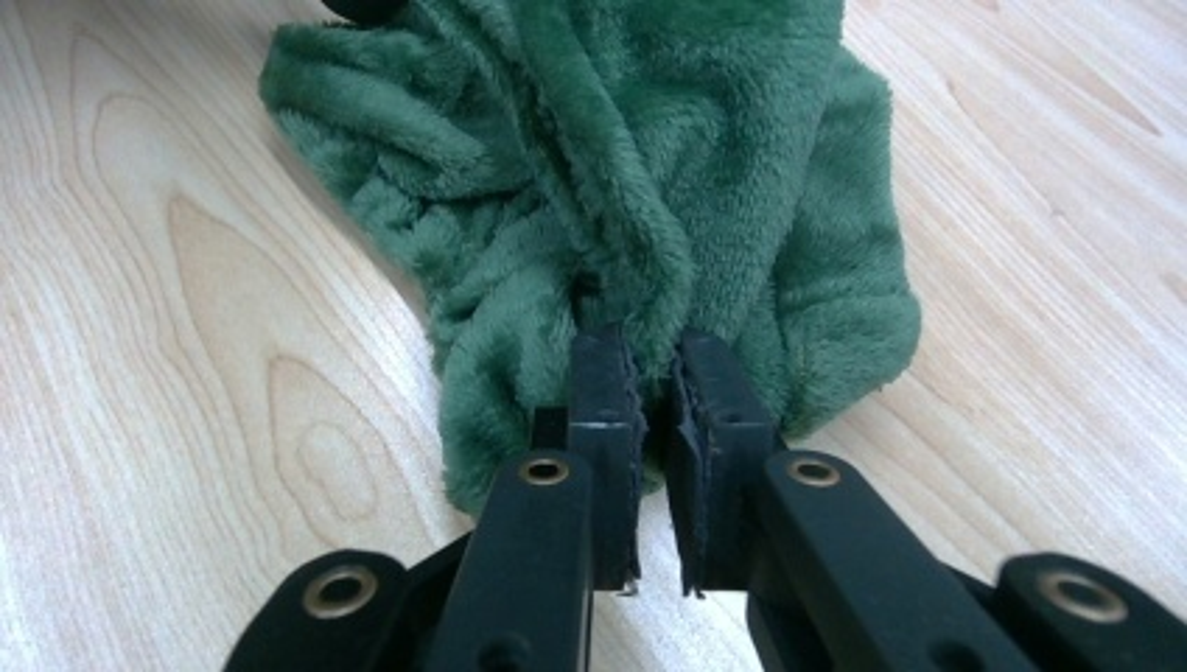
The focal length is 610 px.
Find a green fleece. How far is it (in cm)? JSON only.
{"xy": [608, 161], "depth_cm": 9.7}
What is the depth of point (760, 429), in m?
0.07
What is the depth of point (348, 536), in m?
0.13
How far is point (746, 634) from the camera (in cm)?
12.8
